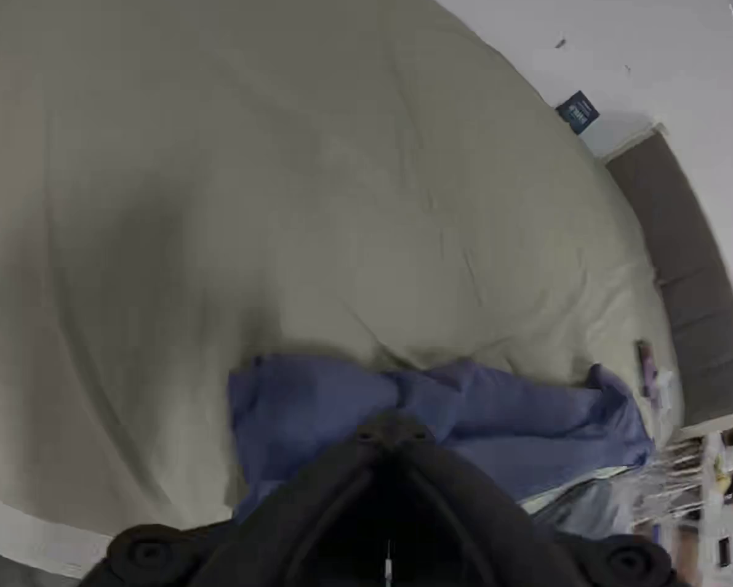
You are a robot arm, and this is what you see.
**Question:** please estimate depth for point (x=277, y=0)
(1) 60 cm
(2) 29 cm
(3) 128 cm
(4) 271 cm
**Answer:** (2)

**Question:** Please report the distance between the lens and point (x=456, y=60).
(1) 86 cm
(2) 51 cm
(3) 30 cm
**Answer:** (2)

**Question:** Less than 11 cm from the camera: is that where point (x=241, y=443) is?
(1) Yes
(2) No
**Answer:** (2)

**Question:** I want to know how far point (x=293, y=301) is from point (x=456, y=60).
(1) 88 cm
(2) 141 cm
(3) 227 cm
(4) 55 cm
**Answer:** (4)

